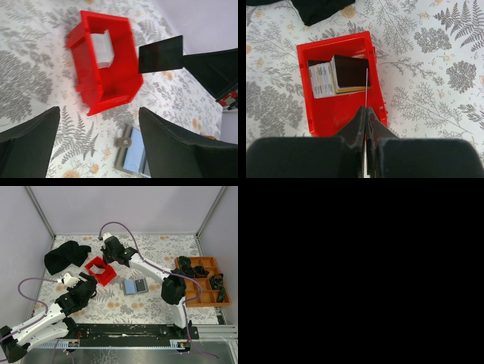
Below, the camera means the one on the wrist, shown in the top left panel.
(1) what is distance of the dark card located at x=161, y=54 to the camera
Solution: Approximately 26.8 centimetres
(2) Give your best guess for how wide the dark card located at x=161, y=54 is.
Solution: Approximately 5.2 centimetres
(3) Measure the dark card located at x=161, y=54 for me, longest side.
Solution: Approximately 7.7 centimetres
